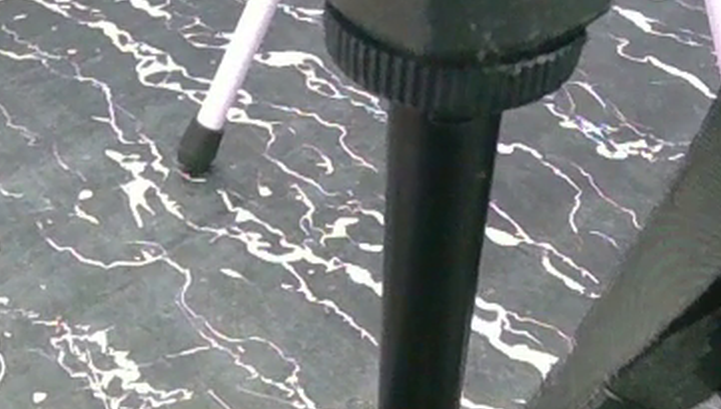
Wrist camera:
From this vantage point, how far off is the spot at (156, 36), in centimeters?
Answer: 57
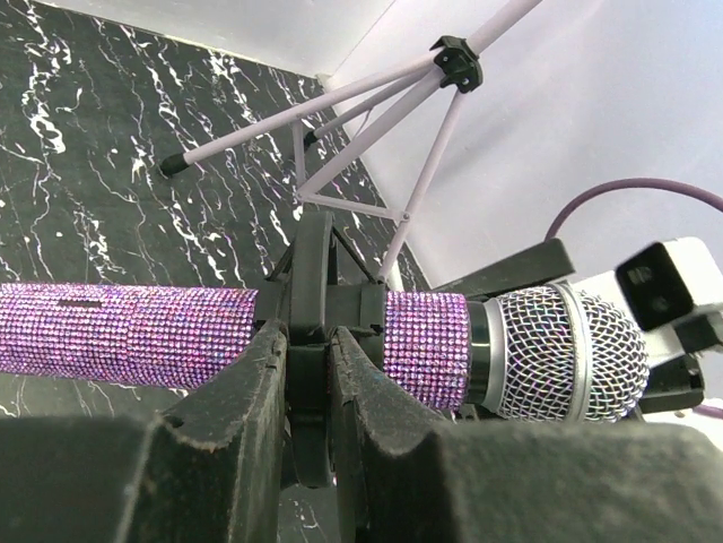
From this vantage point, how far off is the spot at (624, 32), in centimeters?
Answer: 69
